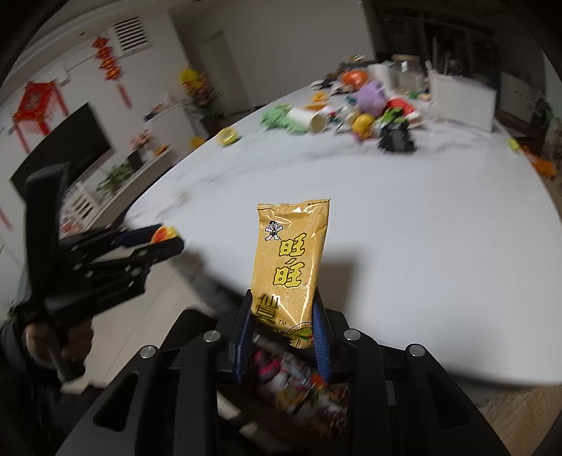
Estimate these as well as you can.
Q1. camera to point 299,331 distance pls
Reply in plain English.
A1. I'd estimate 3.8in.

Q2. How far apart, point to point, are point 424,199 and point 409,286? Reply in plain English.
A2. Straight line: 4.4in.

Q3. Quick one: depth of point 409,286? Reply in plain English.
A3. Its depth is about 5.6in.

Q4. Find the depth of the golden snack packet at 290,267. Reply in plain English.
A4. 4.4in or so.

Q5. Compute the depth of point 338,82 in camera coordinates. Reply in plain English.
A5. Somewhere near 24.1in.

